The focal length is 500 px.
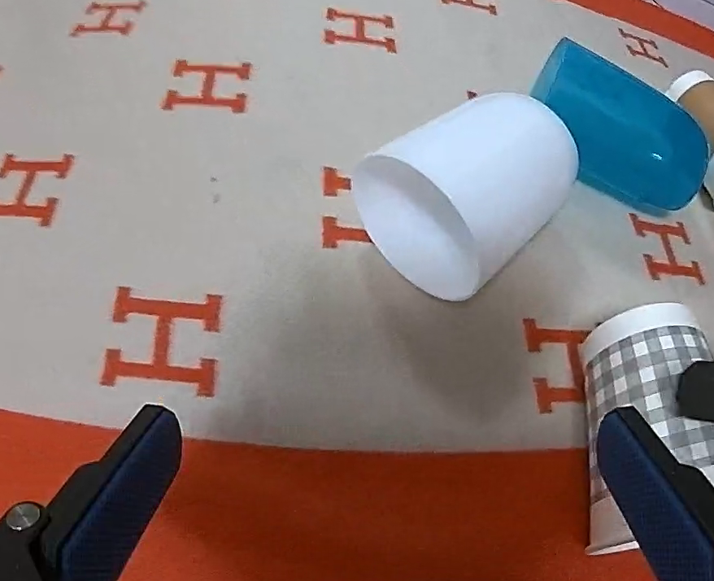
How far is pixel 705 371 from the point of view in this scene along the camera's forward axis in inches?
4.92

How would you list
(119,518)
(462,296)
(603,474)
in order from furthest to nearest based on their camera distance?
(462,296), (603,474), (119,518)

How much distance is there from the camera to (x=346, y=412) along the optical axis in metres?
0.181

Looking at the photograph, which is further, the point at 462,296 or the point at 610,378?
the point at 462,296

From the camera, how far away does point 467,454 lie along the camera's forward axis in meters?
0.179

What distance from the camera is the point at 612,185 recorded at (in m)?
0.241

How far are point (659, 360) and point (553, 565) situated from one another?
0.290ft

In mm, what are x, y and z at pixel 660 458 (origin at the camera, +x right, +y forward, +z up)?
(59, 81, -34)

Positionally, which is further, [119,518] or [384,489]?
[384,489]

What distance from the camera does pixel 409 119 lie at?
25.7 cm

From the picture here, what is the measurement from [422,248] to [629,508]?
0.133m

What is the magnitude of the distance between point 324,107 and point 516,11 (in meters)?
0.208

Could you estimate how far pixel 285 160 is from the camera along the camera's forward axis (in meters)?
0.231

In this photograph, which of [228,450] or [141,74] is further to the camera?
[141,74]

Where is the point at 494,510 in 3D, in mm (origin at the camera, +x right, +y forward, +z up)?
(50, 170, -83)

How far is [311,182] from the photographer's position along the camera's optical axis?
0.744 feet

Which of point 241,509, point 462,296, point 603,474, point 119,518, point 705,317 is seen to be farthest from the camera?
point 705,317

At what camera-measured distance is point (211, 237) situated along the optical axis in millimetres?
206

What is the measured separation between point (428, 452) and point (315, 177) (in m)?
0.131

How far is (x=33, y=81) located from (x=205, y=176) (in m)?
0.144

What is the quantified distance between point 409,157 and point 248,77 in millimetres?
136

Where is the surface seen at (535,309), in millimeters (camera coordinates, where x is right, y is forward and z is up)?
(79, 214, -9)

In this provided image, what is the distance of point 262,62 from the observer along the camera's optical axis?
0.862 feet
